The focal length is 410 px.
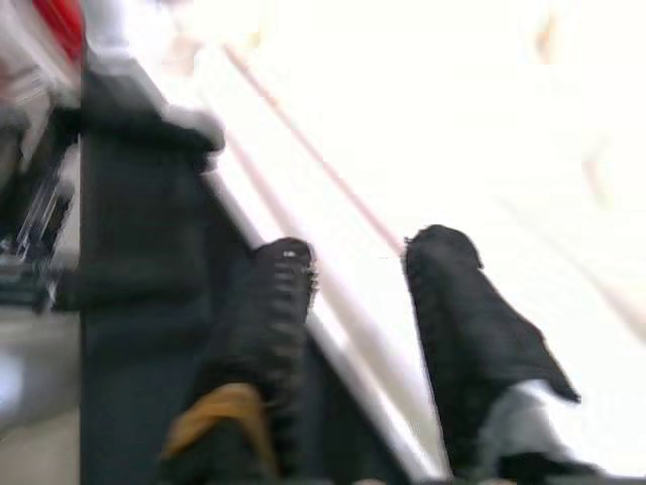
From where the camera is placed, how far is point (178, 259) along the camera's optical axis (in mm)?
199

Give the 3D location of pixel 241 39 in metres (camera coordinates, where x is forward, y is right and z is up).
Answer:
(0.244, -0.049, 0.118)

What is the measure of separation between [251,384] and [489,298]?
41 mm

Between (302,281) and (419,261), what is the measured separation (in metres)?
0.025

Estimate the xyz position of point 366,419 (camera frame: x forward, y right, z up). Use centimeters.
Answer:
(15.6, 1.7, -7.1)

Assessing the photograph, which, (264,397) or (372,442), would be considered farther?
(372,442)

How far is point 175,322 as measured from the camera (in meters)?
0.186

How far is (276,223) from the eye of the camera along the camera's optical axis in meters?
0.185

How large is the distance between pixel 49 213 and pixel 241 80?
4.74 inches

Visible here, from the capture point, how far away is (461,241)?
87mm

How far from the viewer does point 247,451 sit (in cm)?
6.0

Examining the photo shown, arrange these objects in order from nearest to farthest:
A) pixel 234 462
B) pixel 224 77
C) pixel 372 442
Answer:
1. pixel 234 462
2. pixel 372 442
3. pixel 224 77

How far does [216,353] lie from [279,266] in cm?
2.1

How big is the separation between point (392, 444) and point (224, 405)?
0.353 ft

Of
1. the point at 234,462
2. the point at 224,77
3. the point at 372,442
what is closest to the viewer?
the point at 234,462

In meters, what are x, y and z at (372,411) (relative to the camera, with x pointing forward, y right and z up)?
(0.154, 0.019, -0.067)

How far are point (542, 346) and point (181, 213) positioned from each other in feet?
0.607

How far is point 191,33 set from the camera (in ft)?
0.837

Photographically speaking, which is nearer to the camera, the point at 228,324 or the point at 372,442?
the point at 228,324

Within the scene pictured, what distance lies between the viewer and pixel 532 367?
5.8 cm

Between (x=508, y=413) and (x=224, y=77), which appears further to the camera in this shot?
(x=224, y=77)

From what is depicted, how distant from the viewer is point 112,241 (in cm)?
19.8

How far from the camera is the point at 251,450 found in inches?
2.38
